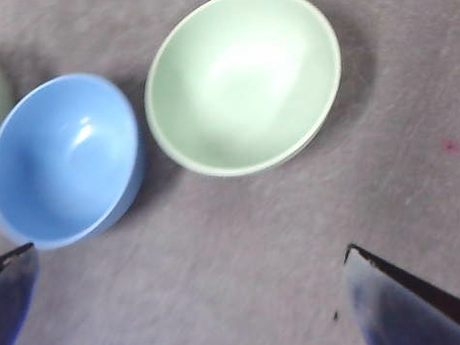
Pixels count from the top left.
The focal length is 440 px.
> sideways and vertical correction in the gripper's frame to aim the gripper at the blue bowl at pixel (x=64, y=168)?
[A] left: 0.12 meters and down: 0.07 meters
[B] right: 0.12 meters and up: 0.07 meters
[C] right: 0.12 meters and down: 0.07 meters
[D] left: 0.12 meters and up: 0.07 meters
[A] left: 0.12 meters and down: 0.07 meters
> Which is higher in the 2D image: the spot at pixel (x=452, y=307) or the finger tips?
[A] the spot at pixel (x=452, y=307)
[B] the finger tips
[B] the finger tips
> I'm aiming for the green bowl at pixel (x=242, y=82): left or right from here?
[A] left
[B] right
[B] right
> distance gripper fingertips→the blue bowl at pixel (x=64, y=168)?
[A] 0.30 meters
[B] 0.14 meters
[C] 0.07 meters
[A] 0.30 meters
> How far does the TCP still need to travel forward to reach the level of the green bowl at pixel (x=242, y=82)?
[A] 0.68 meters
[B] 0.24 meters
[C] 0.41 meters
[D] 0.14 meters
[B] 0.24 meters
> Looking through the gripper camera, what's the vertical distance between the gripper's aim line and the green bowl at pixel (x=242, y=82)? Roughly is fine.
up: 0.01 meters
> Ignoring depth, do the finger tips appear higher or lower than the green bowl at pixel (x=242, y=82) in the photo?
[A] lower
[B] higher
[A] lower
